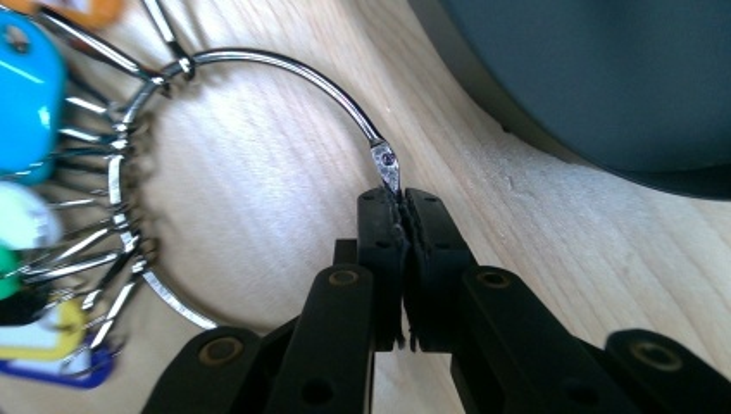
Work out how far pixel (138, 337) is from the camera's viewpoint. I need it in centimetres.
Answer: 12.7 cm.
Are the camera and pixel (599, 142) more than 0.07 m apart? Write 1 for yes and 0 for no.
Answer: 1
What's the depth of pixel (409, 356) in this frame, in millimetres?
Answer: 127 mm.
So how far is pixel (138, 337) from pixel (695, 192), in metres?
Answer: 0.165 m.
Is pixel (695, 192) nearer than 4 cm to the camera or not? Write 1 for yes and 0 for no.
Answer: 0
